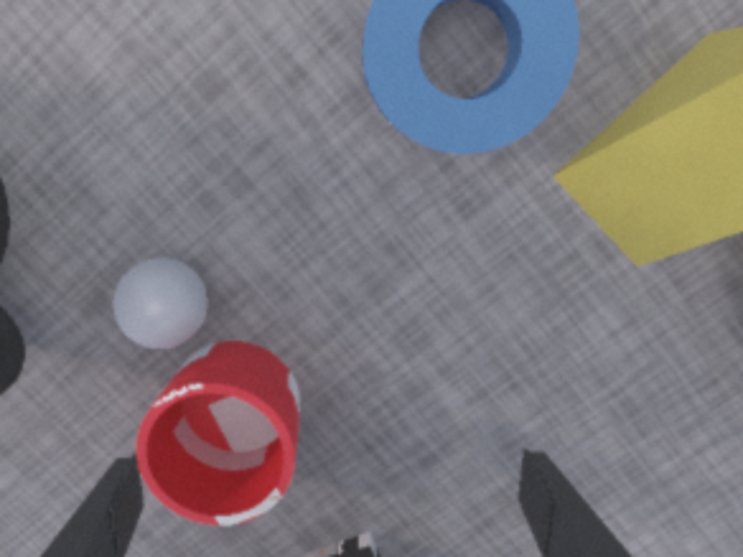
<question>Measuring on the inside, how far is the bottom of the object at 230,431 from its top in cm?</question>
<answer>3.9</answer>
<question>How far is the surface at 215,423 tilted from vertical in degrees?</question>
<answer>90</answer>
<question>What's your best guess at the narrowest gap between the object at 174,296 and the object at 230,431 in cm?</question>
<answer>0.9</answer>
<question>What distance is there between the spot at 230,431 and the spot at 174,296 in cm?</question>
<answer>7.1</answer>
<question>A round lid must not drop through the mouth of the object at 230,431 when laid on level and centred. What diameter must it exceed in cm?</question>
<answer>4.7</answer>
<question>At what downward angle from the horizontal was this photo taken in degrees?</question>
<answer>74</answer>
